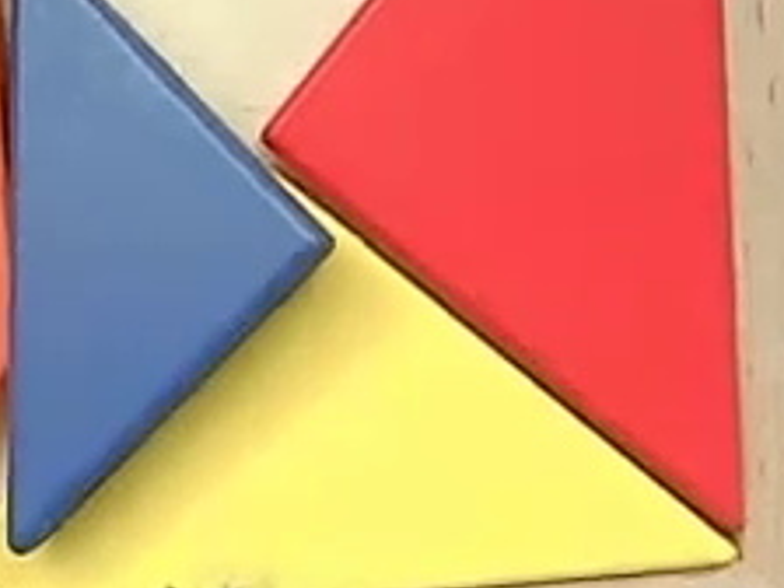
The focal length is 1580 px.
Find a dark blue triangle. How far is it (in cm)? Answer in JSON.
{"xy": [162, 243], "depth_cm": 16.7}
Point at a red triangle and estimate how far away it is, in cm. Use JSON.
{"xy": [512, 120], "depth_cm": 16.6}
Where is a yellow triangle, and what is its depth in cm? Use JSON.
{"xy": [365, 453], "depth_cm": 17.5}
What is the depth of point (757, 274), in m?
0.169
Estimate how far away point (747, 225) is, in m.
0.168
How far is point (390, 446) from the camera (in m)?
0.175
